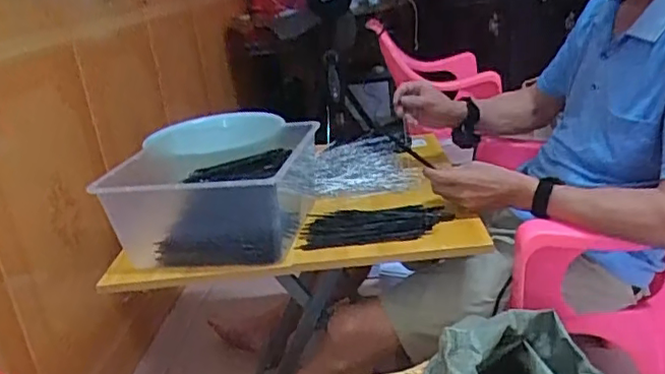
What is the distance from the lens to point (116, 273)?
0.907 metres

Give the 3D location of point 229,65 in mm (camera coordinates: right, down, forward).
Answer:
(-342, -402, 1964)

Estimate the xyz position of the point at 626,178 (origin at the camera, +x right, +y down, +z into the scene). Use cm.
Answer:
(44.7, -1.3, 90.1)

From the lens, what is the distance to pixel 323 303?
3.647 ft

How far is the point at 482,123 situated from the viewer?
109.6 cm

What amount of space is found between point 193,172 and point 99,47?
0.545m

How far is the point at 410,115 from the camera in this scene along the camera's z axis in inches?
39.99

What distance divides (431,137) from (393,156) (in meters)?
0.190

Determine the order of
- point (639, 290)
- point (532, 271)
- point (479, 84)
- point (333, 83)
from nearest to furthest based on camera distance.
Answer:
point (532, 271) < point (639, 290) < point (333, 83) < point (479, 84)

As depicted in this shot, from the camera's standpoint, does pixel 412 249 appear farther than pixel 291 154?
No

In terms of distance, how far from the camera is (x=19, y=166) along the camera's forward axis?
1105 mm

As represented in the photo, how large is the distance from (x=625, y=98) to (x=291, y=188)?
0.560m

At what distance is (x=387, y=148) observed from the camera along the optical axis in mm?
1113

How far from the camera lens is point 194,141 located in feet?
3.824

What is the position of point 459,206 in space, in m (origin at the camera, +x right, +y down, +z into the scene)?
(0.197, 0.031, 0.925)

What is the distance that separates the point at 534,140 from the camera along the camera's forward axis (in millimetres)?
1255

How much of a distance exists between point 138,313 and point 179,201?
0.710 m

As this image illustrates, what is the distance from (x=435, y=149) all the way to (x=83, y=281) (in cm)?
81.0

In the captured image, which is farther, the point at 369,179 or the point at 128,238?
the point at 369,179

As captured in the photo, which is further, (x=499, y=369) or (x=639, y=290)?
(x=639, y=290)

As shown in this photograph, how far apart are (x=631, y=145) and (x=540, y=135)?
0.372m

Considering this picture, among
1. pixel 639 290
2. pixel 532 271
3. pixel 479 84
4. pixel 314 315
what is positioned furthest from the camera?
pixel 479 84

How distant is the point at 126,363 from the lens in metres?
1.413
